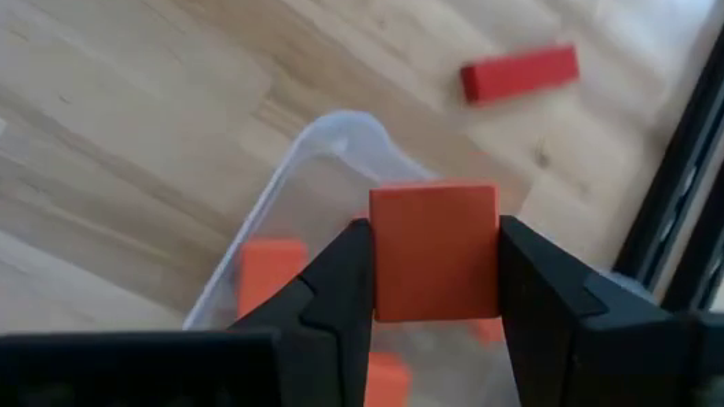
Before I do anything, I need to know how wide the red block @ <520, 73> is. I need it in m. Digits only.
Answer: 0.025
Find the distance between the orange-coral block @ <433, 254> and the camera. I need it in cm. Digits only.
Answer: 9.7
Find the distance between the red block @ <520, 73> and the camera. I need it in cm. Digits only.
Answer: 27.3
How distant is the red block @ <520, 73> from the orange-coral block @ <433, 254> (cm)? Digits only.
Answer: 20.4
